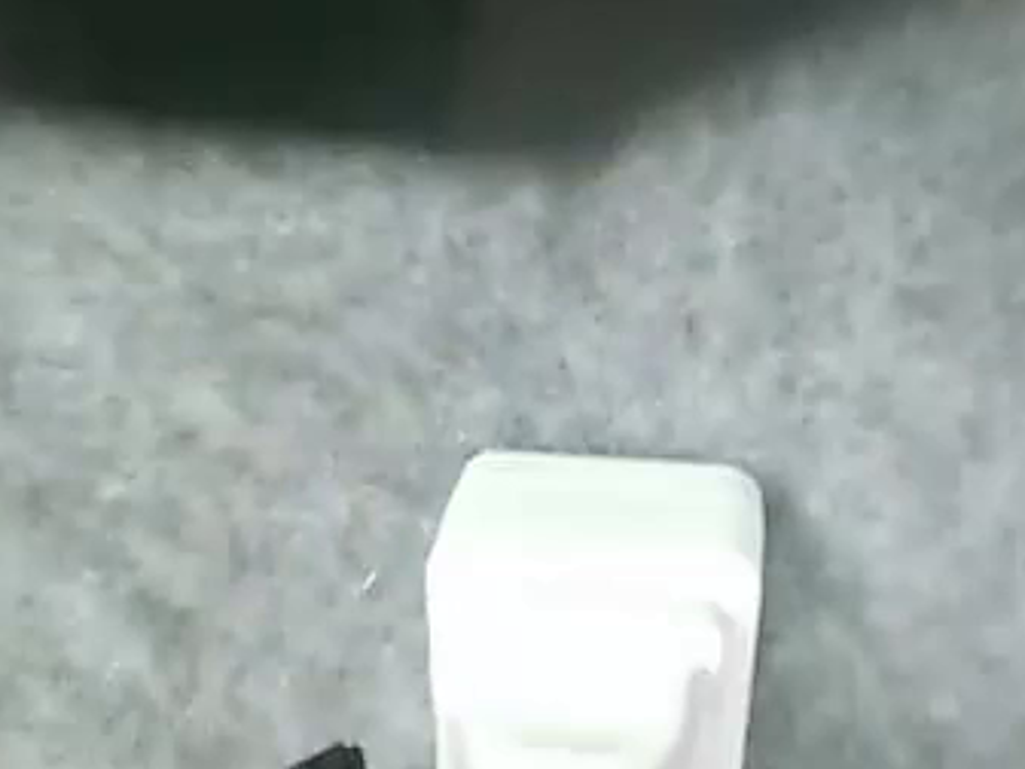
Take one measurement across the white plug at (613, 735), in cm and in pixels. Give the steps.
Physical size ≈ 3.0 cm
Opposite edges: (436, 725), (744, 744)
Apparent size = sqrt((744 - 436)^2 + (744 - 725)^2) = 309 px
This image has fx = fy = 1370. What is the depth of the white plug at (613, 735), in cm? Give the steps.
Distance = focal length * physical size / apparent size = 1370 * 3.0 / 309 = 13.3 cm
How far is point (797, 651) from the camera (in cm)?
14.6
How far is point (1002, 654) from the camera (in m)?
0.141
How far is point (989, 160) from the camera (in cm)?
11.6
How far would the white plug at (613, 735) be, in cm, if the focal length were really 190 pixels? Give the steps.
Distance = focal length * physical size / apparent size = 190 * 3.0 / 309 = 1.8 cm
